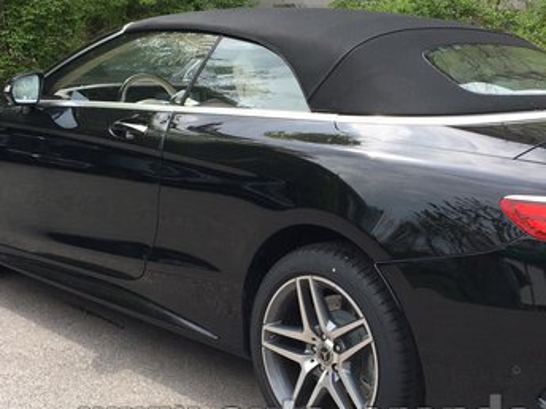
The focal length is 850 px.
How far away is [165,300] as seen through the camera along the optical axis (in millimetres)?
3486

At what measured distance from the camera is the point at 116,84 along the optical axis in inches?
155

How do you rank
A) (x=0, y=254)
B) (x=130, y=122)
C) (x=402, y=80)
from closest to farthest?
(x=402, y=80) < (x=130, y=122) < (x=0, y=254)

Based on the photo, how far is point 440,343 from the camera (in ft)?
8.25

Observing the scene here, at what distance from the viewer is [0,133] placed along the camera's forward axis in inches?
171

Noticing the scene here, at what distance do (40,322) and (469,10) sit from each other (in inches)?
368

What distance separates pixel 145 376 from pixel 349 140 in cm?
147

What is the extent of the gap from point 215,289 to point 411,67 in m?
1.11

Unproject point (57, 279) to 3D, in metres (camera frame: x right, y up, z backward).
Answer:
(-1.00, -0.35, -4.07)

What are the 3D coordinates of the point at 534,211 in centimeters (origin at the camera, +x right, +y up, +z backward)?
(73, -2, -234)

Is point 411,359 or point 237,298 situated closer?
point 411,359

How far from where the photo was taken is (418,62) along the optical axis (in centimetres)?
313

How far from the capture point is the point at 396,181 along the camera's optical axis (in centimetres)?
264

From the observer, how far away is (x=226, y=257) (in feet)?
10.4

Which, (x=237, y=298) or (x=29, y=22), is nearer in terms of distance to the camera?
(x=237, y=298)

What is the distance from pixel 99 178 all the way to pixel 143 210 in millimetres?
325

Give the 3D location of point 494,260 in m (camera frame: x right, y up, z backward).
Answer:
(0.63, -0.16, -2.37)

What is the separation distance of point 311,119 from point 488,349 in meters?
1.08

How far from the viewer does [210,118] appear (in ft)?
11.0

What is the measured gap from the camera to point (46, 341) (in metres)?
4.06

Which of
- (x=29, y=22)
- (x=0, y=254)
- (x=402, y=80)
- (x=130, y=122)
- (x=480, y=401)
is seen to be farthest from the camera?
(x=29, y=22)

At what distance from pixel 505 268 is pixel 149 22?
7.34 feet
